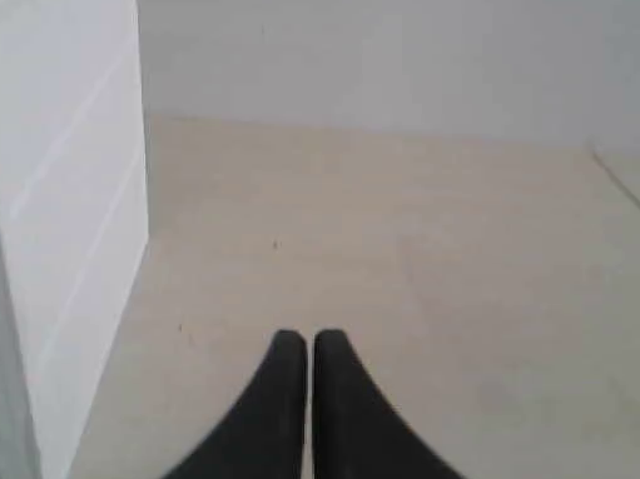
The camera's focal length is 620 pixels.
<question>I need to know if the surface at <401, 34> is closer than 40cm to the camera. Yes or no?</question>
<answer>no</answer>
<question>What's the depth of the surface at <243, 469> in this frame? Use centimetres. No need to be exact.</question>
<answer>7cm</answer>
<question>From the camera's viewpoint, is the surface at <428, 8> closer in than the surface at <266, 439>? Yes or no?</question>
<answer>no</answer>
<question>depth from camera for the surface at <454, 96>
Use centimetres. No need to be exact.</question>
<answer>60cm</answer>
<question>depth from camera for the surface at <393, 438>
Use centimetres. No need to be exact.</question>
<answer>8cm</answer>
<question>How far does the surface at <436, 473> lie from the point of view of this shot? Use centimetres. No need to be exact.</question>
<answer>7cm</answer>
